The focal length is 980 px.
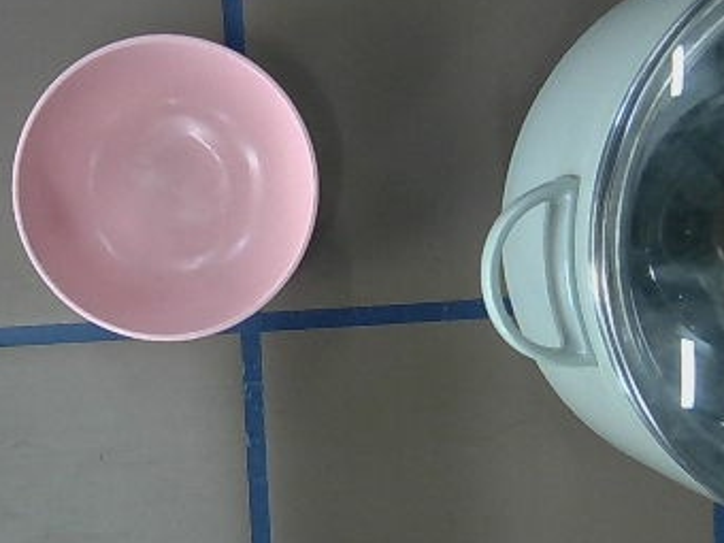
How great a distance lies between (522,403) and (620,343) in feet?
0.451

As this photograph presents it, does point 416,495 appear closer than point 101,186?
No

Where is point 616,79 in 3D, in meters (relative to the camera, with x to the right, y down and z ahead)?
(0.096, -0.073, 0.385)

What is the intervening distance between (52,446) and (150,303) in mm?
99

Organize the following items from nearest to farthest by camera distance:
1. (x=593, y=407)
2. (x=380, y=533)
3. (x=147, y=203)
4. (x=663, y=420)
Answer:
1. (x=663, y=420)
2. (x=593, y=407)
3. (x=147, y=203)
4. (x=380, y=533)

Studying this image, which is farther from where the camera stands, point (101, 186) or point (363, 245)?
point (363, 245)

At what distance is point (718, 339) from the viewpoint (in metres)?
0.469

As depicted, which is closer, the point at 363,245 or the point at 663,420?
the point at 663,420

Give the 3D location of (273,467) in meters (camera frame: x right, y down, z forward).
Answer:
(-0.045, 0.100, 0.498)

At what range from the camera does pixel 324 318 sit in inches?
19.49

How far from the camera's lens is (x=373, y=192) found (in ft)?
1.617

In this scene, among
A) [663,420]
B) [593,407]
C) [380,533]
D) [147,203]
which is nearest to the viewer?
[663,420]

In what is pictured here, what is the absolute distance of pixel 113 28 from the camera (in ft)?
1.543

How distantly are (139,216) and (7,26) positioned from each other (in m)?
0.112

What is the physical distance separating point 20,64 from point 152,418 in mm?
186

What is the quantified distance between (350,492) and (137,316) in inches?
5.86

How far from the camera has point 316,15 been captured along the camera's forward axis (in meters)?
0.483

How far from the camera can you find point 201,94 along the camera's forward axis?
1.485 ft

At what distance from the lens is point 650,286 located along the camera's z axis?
1.512 feet

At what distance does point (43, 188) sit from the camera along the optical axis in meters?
0.437

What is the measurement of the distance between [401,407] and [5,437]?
0.200 meters

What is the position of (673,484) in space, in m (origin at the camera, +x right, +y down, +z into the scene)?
(0.160, 0.110, 0.526)

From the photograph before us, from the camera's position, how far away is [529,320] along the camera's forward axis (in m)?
0.424
